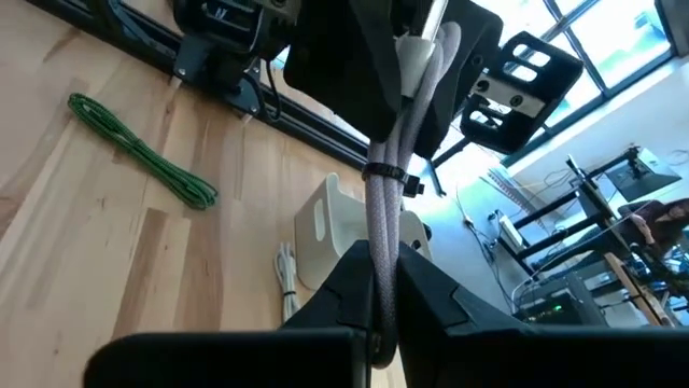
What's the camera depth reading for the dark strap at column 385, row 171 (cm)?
9.4 cm.

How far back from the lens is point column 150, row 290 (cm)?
30.8 cm.

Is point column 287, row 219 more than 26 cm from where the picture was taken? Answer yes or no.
Yes.

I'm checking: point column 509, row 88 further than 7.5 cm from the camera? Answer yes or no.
Yes.

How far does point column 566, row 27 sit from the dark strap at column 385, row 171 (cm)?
484.6 cm.

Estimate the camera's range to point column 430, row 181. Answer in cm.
324.9 cm.

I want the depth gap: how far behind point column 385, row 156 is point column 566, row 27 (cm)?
377.5 cm.

